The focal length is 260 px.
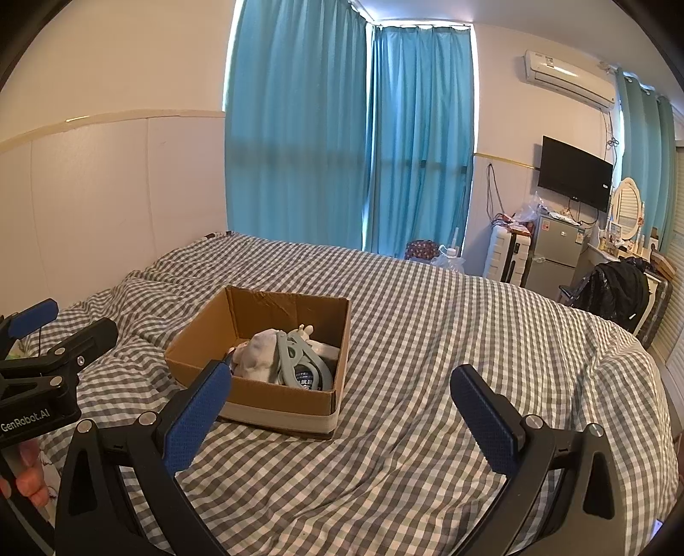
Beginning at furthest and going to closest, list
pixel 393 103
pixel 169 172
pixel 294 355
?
pixel 393 103 → pixel 169 172 → pixel 294 355

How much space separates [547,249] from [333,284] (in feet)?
5.352

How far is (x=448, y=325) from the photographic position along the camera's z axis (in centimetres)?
45.5

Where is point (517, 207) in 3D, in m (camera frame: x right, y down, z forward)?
(1.385, -0.622, 1.671)

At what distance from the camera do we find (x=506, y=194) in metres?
1.687

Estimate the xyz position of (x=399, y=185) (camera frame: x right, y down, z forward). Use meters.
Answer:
(0.499, -0.878, 2.133)

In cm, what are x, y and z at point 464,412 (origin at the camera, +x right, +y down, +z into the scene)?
(4.8, 4.9, 8.6)

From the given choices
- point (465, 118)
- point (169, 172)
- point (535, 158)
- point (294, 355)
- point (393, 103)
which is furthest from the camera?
point (393, 103)

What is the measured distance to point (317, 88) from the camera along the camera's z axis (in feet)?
4.034

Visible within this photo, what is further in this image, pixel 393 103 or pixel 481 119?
pixel 393 103

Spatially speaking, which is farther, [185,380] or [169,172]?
[169,172]

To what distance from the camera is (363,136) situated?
1.935 metres

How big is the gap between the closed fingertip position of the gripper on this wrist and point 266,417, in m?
0.202

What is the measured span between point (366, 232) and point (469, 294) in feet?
6.316

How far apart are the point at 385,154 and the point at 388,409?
86.30 inches

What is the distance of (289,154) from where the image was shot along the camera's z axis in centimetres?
121.4

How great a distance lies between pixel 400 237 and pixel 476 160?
976 millimetres

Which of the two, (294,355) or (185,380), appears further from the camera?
(294,355)

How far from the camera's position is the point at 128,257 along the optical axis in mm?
574

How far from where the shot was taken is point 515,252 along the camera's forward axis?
1465mm

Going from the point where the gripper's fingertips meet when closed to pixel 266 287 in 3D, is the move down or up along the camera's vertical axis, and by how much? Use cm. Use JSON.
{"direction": "up", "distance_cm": 3.5}

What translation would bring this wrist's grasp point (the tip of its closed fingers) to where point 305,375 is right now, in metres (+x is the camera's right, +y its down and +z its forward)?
(-0.046, 0.073, 0.179)

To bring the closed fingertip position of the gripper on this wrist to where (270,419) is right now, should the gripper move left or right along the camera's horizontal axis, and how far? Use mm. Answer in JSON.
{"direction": "left", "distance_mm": 84}

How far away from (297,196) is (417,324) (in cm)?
112.6

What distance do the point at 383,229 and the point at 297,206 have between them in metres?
1.119

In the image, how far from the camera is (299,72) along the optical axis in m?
1.060

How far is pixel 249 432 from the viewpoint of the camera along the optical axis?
0.936 ft
